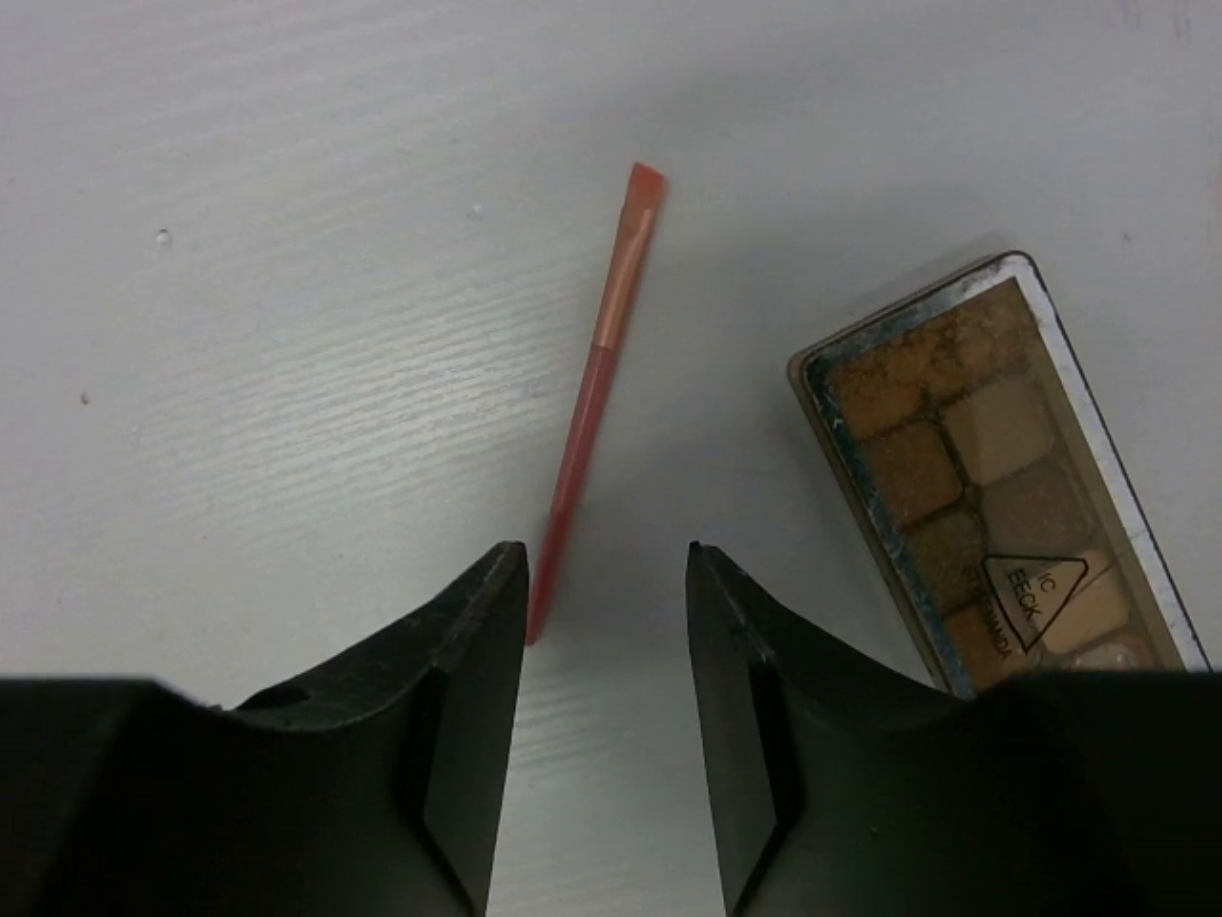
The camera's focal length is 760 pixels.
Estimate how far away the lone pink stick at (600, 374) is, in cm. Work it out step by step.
Actual size ≈ 10.3 cm
Edges: (537, 641), (650, 169)
Size in pixels = √((650 - 537)² + (641 - 169)²) = 485 px
Depth = focal length · actual size / size in pixels = 760 · 10.3 / 485 = 16.1 cm
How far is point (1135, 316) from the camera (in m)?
0.157
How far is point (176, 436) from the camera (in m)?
0.161
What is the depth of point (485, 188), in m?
0.154
